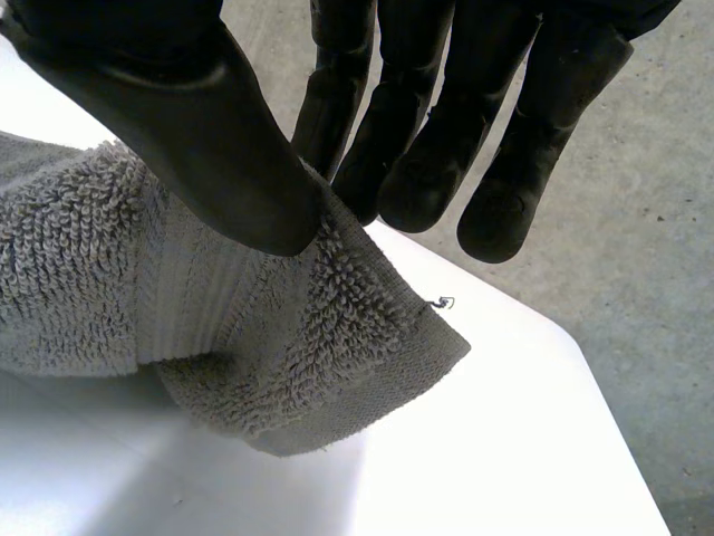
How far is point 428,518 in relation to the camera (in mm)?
265

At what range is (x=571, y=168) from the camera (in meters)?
0.625

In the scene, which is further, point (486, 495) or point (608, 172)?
point (608, 172)

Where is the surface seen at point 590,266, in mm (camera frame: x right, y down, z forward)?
(361, 3, 664)

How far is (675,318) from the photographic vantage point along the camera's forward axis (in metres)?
0.661

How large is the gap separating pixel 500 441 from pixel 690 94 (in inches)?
20.66

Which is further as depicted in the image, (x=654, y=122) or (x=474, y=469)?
(x=654, y=122)

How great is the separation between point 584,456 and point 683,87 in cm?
48.6

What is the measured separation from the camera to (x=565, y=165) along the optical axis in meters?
0.625

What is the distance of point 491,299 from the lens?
2.154 ft

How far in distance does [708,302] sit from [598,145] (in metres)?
0.290

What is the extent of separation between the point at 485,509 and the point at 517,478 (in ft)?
0.188

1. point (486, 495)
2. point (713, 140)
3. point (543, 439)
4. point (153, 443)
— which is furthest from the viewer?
point (713, 140)

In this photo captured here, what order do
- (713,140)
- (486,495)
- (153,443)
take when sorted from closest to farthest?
(153,443), (486,495), (713,140)

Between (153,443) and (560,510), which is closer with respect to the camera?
(153,443)

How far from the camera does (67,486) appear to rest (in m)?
0.197

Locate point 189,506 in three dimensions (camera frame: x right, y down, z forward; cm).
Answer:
(-8.0, 11.8, 21.3)

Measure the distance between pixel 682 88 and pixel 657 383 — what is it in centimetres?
44.5

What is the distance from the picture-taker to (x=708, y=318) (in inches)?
25.61

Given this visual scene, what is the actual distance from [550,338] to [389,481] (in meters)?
0.439

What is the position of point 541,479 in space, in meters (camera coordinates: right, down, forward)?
(0.150, 0.171, 0.346)

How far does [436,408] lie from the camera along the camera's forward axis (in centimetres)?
36.0

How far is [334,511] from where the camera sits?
243 millimetres
